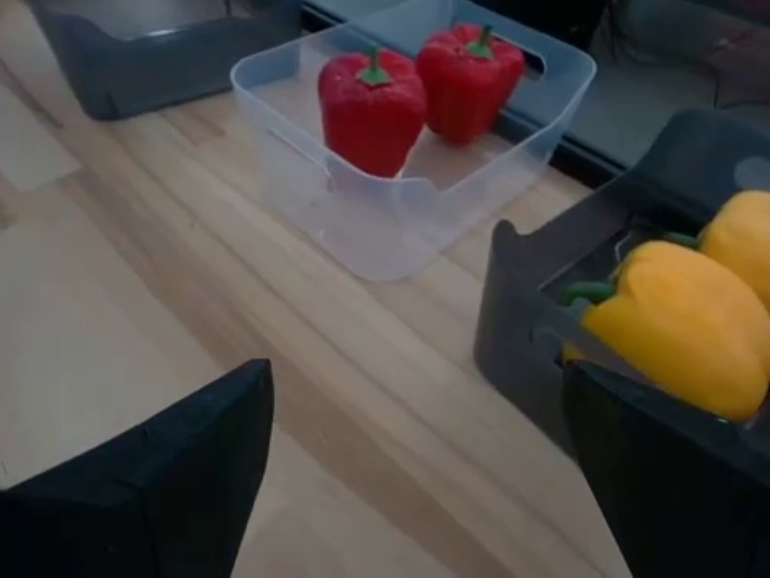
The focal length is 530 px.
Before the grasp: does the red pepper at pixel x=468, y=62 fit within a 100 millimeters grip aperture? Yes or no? Yes.
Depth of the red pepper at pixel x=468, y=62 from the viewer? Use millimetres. 334 millimeters.
